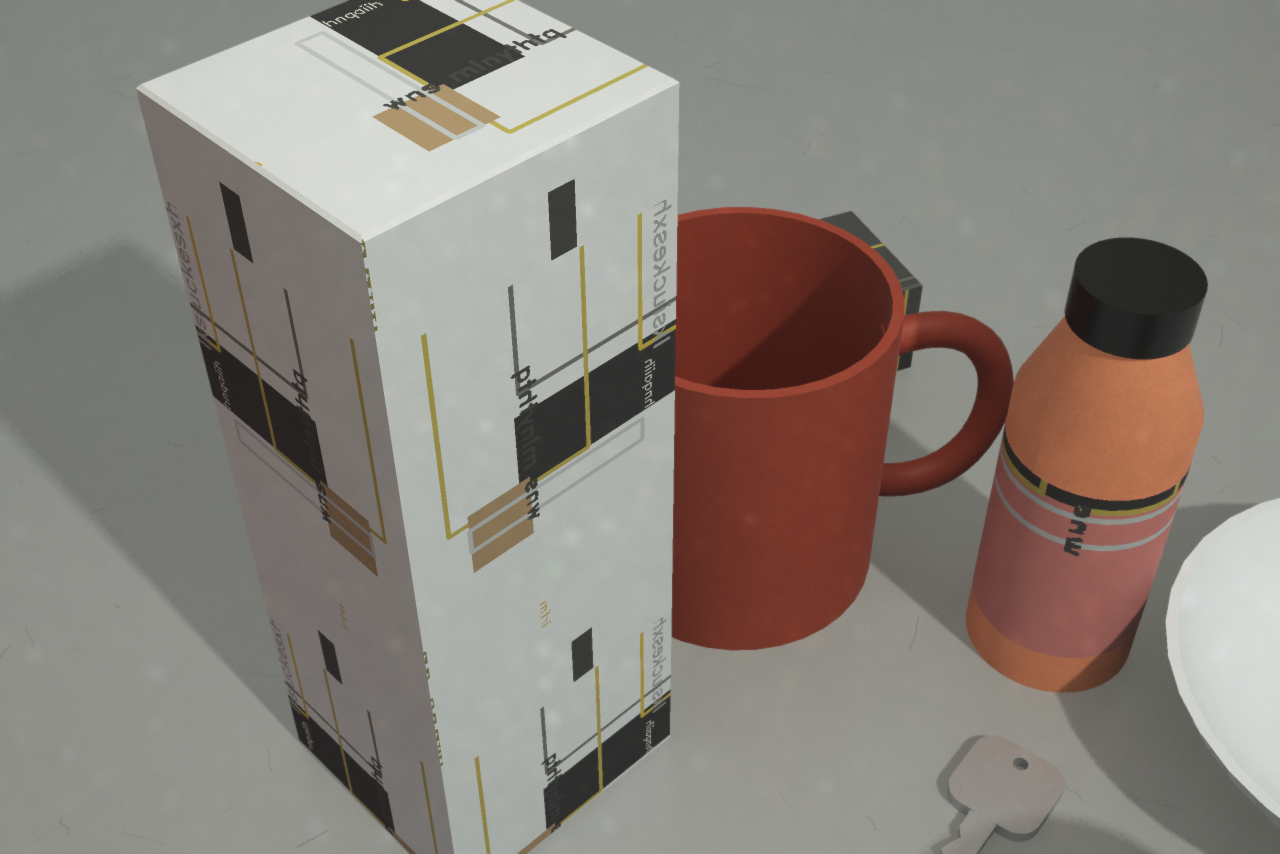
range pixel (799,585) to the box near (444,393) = 17.2 cm
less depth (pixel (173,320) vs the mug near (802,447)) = The mug near (802,447)
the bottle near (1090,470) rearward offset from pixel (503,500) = 6.4 cm
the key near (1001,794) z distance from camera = 39.6 cm
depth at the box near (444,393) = 27.7 cm
